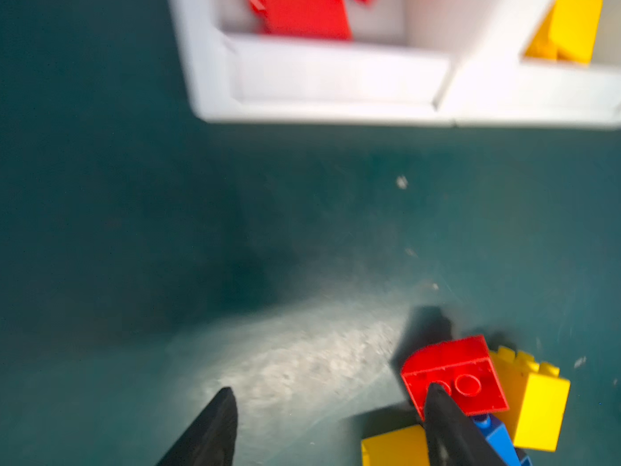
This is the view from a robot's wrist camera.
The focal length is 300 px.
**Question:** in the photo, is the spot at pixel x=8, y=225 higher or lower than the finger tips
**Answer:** Higher.

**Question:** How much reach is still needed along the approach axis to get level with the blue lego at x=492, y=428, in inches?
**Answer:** 1.3 in.

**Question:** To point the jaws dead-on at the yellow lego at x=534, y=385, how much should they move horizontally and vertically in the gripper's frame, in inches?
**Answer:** Right: 4.5 in, then down: 2.4 in.

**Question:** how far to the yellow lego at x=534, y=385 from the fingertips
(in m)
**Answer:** 0.139 m.

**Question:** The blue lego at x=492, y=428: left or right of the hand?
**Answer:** Right.

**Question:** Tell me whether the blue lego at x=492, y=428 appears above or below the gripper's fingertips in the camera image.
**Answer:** Below.

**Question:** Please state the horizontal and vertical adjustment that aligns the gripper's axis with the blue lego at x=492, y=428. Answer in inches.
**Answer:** Right: 3.5 in, then down: 2.8 in.

